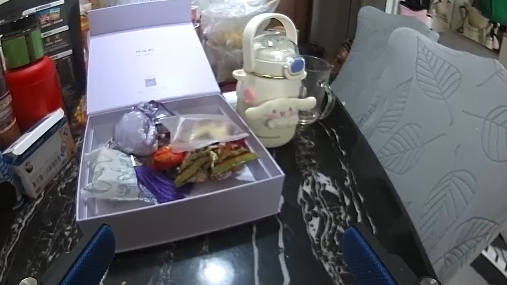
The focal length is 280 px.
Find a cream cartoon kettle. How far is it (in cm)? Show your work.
Location: (271, 75)
Endpoints: (236, 89), (304, 70)
Span in the image = √((304 - 236)² + (89 - 70)²) = 71 px
Real span ≈ 9.8 cm
Depth = focal length × real span / span in the image = 280 × 9.8 / 71 = 38.6 cm
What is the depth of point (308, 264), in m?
0.26
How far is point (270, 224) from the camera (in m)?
0.30
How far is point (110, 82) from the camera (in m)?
0.43
